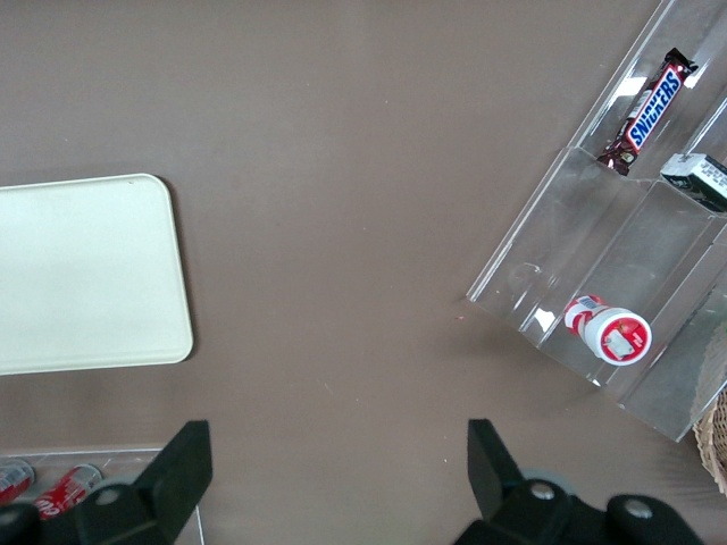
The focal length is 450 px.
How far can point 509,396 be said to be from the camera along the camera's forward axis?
615 mm

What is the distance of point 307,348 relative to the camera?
0.619 metres

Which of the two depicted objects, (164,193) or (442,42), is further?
(164,193)

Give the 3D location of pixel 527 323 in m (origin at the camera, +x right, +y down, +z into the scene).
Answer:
(0.207, 0.071, 0.594)

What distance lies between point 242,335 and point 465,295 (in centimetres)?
30.8

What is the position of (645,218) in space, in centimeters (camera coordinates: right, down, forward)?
(34.0, -6.3, 56.0)

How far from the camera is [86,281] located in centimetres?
62.0

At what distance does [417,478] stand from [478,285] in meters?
0.292

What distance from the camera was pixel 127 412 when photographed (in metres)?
0.657

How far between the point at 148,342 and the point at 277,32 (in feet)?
1.460

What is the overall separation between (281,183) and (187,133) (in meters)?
0.134

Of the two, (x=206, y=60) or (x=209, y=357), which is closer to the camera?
(x=206, y=60)

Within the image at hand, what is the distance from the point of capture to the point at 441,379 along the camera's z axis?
617 mm

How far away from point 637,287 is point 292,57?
1.708 feet

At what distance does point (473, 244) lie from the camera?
1.914 ft

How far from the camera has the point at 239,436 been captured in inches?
25.58

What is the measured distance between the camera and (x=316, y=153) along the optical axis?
57.5cm

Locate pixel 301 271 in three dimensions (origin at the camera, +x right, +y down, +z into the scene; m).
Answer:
(-0.092, 0.004, 0.602)

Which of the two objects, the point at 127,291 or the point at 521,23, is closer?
the point at 521,23

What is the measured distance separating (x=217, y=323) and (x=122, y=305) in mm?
132

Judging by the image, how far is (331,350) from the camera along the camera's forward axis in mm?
618
